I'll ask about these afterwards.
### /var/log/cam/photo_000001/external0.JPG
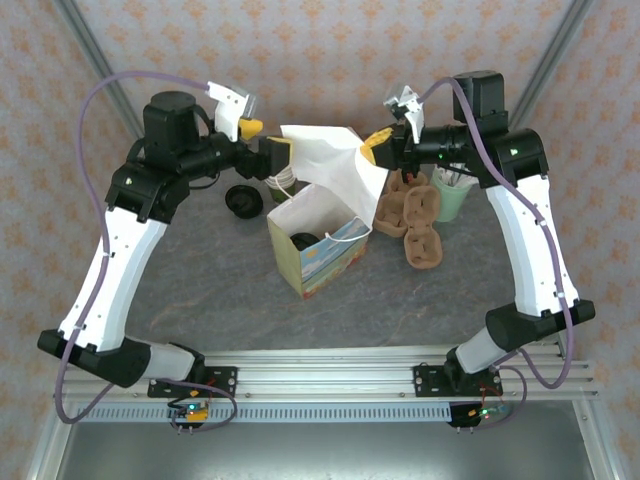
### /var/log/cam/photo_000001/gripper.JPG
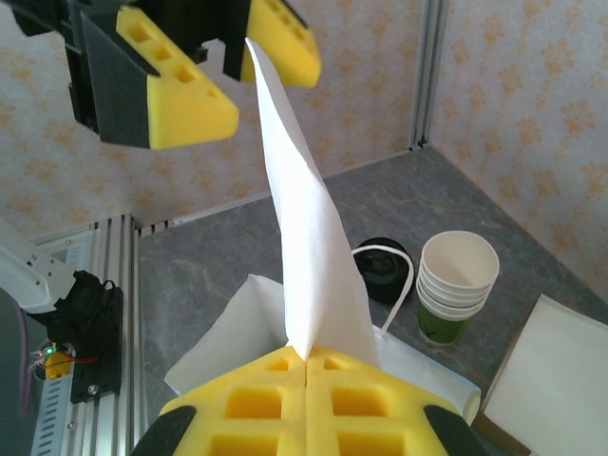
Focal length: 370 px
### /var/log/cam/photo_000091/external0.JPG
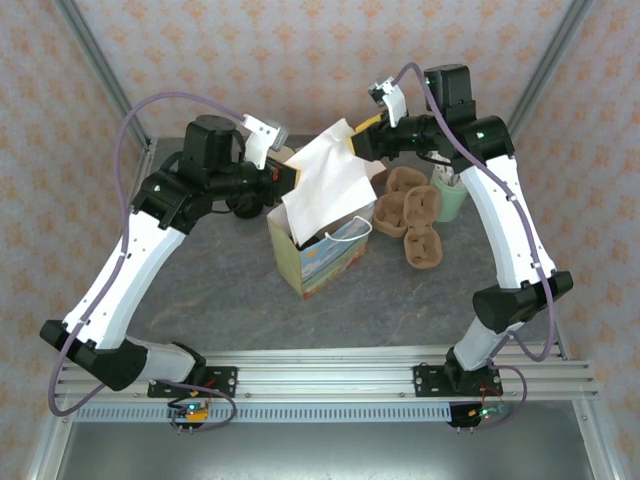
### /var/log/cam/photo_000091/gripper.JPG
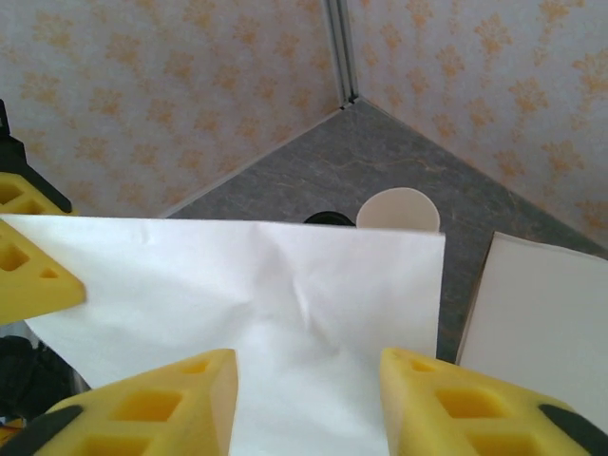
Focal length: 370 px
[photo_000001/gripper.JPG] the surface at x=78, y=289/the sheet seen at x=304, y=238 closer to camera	sheet seen at x=304, y=238
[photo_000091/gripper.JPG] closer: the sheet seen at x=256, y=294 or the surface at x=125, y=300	sheet seen at x=256, y=294
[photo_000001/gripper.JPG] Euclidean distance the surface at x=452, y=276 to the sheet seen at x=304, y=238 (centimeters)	46.1
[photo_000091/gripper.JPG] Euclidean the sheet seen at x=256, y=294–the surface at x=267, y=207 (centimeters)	57.8
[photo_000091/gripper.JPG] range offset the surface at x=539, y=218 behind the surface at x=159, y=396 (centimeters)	49.1
